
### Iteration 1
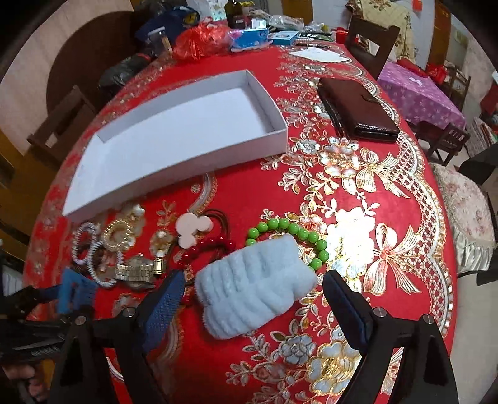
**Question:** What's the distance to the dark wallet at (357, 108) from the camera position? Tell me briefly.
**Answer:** Estimated at 8.0 inches.

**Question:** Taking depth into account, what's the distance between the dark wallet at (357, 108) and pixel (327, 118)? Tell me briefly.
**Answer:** Best guess: 1.9 inches.

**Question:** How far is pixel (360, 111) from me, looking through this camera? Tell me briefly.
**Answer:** The camera is 7.9 inches from pixel (360, 111).


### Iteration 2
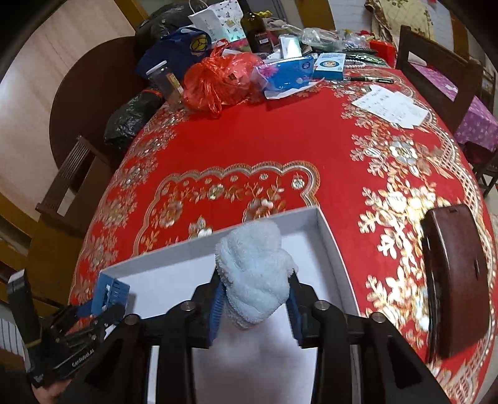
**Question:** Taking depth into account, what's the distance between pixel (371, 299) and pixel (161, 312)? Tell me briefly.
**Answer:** Best guess: 9.4 inches.


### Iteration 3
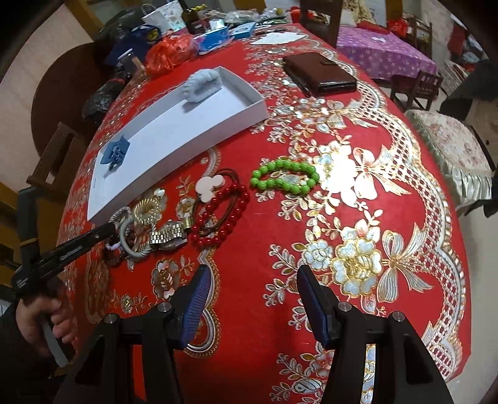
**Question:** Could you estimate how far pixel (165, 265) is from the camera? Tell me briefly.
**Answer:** It's about 8.0 inches away.

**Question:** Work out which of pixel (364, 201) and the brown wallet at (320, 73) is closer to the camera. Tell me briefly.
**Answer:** pixel (364, 201)

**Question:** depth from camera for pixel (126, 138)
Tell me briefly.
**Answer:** Approximately 13.4 inches.

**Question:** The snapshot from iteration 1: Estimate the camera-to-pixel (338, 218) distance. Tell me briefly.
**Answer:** Somewhere near 6.5 inches.

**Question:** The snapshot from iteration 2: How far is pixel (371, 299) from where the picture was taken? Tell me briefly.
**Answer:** 5.7 inches or so.


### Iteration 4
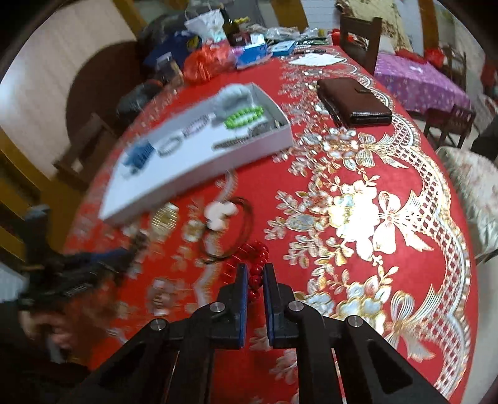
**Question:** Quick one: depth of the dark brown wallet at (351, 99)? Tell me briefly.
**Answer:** Depth: 9.0 inches.


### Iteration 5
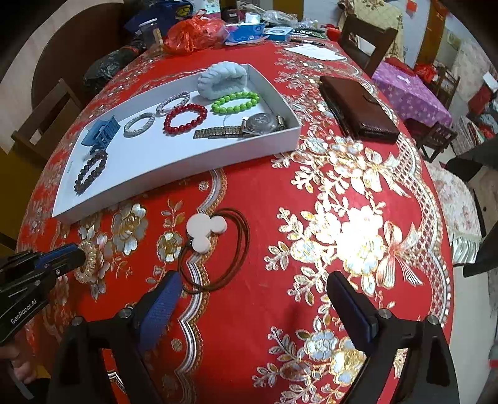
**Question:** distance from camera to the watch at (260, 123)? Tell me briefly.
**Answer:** 7.8 inches or so.

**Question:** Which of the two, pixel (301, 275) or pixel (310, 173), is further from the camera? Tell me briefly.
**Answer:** Pixel (310, 173) sits farther back.


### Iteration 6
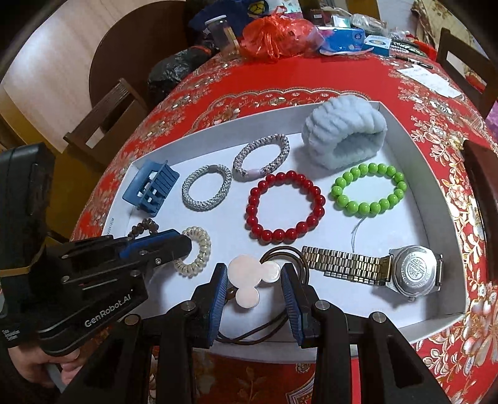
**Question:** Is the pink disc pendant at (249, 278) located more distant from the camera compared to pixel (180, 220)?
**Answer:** no

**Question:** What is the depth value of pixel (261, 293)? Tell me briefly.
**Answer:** I'd say 5.2 inches.

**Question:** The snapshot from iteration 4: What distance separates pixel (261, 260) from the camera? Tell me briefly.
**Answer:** Estimated at 6.2 inches.

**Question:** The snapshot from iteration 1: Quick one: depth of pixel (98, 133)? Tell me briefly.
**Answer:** I'd estimate 10.9 inches.

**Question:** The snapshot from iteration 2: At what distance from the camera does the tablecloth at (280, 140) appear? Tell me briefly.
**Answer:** Close to 11.0 inches.

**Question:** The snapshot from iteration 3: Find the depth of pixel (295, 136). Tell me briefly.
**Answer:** I'd estimate 8.6 inches.

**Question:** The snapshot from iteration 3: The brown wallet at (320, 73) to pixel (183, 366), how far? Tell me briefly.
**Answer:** Roughly 17.8 inches.

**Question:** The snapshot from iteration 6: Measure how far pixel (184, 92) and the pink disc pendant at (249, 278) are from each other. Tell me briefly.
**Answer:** Estimated: 21.2 inches.

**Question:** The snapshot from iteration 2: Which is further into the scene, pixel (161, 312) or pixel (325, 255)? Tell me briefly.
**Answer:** Pixel (161, 312) sits farther back.

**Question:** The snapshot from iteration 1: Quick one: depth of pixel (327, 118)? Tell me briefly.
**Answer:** 8.9 inches from the camera.

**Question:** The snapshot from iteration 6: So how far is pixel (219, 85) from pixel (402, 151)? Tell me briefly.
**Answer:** roughly 15.9 inches

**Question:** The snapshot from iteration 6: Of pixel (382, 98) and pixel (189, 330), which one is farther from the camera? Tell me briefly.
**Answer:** Pixel (382, 98) is further away.

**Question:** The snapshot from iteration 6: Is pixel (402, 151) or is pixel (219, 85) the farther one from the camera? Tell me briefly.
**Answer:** That's pixel (219, 85).

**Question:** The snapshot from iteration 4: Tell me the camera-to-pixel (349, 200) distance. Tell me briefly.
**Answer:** Looks like 6.9 inches.

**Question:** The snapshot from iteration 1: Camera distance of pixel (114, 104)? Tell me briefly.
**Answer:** Pixel (114, 104) sits about 16.8 inches away.

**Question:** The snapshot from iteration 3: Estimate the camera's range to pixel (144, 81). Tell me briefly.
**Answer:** 21.6 inches from the camera.

